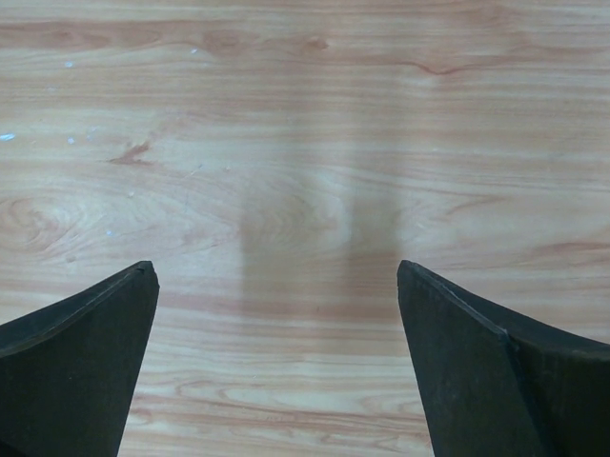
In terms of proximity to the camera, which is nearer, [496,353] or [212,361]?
[496,353]

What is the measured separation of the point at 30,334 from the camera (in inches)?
3.14

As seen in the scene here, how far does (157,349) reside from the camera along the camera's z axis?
221 mm

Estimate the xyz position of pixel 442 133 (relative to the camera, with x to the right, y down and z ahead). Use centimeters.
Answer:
(6.8, -4.7, 20.6)

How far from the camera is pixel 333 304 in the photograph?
216mm

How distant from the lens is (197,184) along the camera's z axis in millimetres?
212

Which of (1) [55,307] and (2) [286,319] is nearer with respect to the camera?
(1) [55,307]

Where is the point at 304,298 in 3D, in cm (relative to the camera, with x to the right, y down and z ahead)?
(-0.1, 3.7, 21.6)

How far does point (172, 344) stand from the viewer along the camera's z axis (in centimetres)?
22.1

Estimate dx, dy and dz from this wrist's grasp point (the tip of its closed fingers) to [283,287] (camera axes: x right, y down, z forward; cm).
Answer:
(0.5, 1.4, 6.7)

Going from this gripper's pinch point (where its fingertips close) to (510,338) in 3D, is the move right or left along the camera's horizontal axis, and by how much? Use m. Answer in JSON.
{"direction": "right", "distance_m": 0.056}

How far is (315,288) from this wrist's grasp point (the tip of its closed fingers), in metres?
0.072

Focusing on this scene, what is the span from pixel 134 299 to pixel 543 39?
21.5 cm

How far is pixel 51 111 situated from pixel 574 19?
0.266 meters

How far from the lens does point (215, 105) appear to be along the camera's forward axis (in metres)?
0.208

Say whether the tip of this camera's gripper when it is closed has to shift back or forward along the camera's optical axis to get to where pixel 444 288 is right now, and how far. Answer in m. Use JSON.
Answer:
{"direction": "back", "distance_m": 0.033}

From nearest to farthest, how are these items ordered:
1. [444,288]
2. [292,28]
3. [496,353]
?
1. [496,353]
2. [444,288]
3. [292,28]

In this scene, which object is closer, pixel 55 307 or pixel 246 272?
pixel 55 307

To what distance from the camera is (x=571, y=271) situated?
0.210 meters

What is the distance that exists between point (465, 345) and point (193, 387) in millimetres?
170

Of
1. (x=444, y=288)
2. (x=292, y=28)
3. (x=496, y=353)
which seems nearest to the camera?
(x=496, y=353)

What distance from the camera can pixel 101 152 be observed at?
212mm

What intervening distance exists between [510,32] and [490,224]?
0.303 ft

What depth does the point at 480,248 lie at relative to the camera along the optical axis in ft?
0.692

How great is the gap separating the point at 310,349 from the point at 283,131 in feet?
0.378

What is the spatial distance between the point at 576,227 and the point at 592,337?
56 millimetres

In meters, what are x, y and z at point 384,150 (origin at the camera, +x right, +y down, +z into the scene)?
(0.039, -0.039, 0.208)
